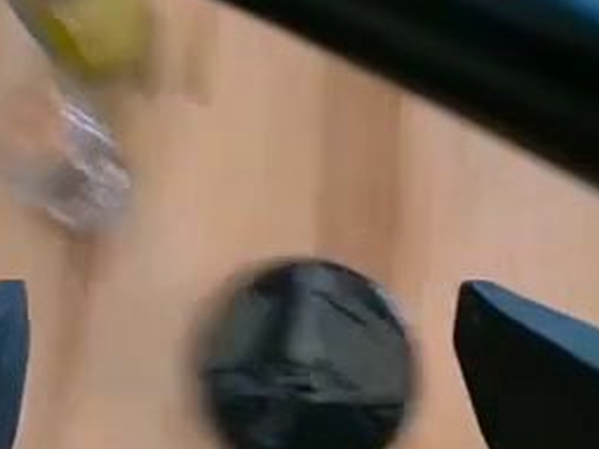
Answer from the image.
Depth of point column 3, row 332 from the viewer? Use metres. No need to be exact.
0.09 metres.
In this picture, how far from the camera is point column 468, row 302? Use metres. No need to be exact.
0.11 metres.
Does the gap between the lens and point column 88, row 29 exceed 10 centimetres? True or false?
True.
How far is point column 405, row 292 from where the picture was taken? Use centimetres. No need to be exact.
27 centimetres.
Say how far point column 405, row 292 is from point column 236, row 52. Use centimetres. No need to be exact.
11 centimetres.
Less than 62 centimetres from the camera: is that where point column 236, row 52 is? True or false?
True.
